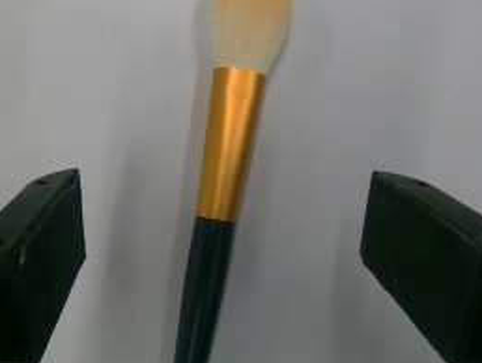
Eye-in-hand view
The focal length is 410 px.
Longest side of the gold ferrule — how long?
Approx. 4.5 cm.
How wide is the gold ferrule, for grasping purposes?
Approx. 1.5 cm.
